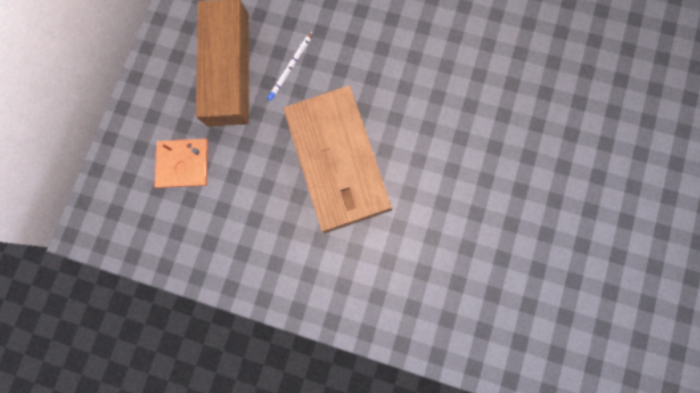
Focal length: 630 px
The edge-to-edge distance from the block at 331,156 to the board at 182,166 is 14 centimetres.
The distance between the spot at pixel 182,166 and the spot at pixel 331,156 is 26 centimetres.
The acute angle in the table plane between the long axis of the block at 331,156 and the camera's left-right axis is 72°.
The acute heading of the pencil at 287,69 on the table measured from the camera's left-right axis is 59°.
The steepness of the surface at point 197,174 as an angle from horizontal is 0°.
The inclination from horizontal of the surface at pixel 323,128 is 0°.
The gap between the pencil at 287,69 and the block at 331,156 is 3 centimetres.
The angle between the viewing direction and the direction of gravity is 9°.
